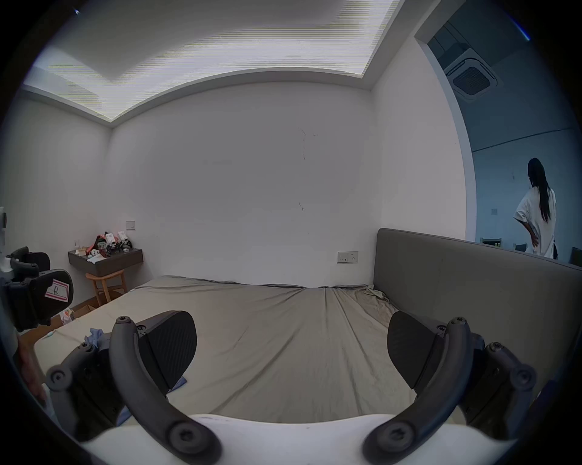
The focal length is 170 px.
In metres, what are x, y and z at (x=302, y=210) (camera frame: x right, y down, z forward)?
(0.086, -0.176, 1.323)

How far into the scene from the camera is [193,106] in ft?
3.969

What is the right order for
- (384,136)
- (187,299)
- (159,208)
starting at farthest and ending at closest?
(159,208) → (384,136) → (187,299)

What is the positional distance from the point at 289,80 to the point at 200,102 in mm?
886

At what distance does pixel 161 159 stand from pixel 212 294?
4.404 ft

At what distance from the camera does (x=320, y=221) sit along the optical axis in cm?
133.3

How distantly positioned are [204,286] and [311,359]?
1019 millimetres

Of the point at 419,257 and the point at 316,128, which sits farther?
the point at 316,128

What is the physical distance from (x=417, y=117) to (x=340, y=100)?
78.0 centimetres

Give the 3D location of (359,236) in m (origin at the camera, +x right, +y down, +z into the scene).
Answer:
(0.567, 0.032, 1.346)

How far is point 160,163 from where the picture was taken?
126.4cm

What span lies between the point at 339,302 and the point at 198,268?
1195 millimetres

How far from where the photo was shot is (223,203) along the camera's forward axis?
1.314m

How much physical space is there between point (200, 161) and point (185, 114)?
0.601 m

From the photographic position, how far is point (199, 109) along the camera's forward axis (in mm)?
1216

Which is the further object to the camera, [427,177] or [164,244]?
[164,244]

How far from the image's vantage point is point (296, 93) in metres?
1.219

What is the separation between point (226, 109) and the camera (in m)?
1.227

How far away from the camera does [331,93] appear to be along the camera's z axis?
1.219 m

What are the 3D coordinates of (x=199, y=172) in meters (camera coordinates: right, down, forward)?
(-0.784, -0.518, 1.284)

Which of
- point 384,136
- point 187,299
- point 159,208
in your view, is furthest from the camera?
point 159,208

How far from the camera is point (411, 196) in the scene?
3.009ft

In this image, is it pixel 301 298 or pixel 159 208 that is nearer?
pixel 301 298
